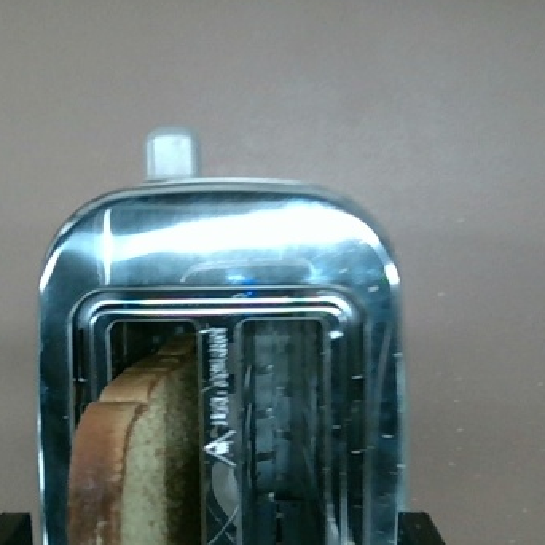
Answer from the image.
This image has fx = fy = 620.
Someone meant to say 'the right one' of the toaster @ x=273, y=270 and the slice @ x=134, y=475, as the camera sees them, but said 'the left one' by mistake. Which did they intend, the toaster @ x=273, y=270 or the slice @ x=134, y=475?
the toaster

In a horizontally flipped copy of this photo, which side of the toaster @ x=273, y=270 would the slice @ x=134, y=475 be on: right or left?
right

